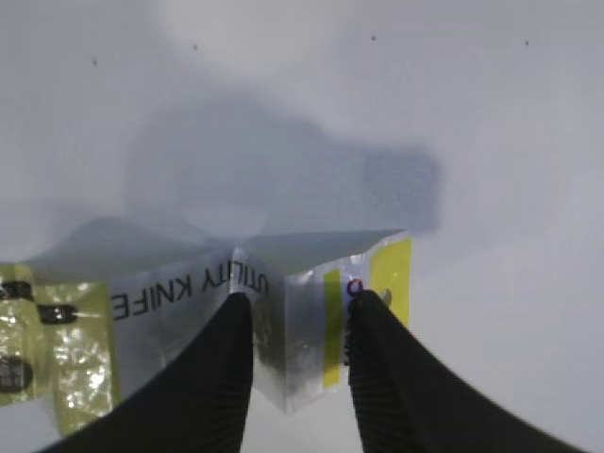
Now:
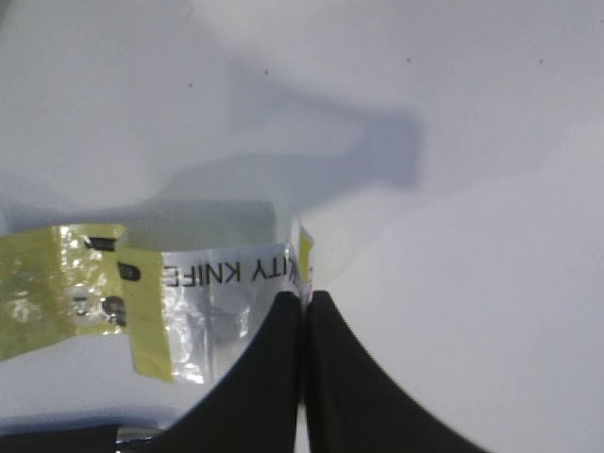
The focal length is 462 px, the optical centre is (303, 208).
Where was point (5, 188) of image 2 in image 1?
out of view
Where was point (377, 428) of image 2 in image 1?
on the gripper
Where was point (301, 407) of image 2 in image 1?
on the gripper
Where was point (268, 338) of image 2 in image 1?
on the gripper
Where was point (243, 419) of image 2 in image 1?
on the gripper
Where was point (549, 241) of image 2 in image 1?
[525, 252]
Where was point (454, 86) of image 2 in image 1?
[418, 71]
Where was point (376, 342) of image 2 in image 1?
hidden
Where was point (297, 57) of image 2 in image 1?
[225, 30]
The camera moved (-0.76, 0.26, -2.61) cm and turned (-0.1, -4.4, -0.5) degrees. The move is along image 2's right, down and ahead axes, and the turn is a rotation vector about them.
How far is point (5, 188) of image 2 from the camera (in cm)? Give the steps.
In image 1: out of view, so can't triangulate
Estimated depth ~ 13.2 cm
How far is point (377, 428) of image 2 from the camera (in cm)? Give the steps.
In image 1: it moves with the camera, so can't triangulate
Estimated depth ~ 6.4 cm
